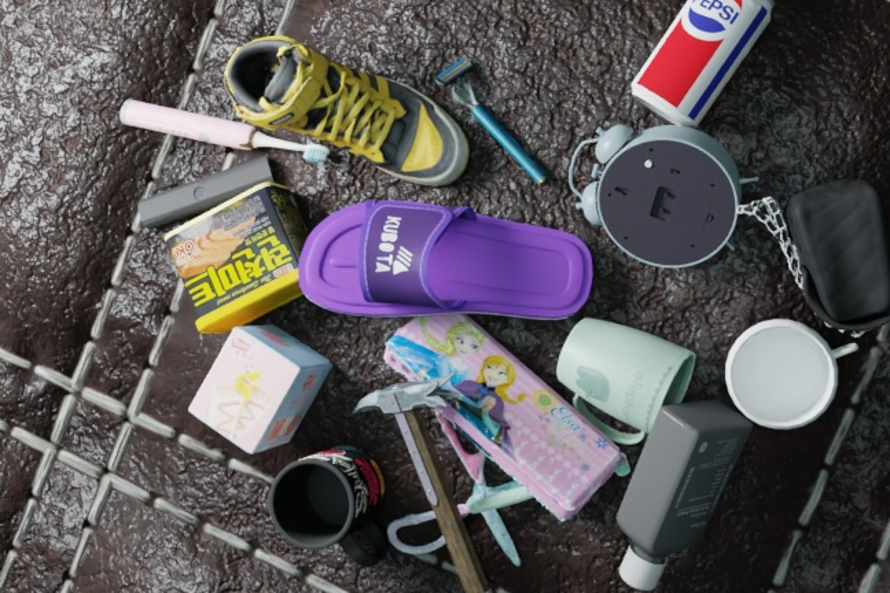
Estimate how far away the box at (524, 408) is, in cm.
115.9
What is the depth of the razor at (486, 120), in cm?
118.8
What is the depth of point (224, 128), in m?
1.236
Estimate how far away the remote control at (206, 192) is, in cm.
125.8
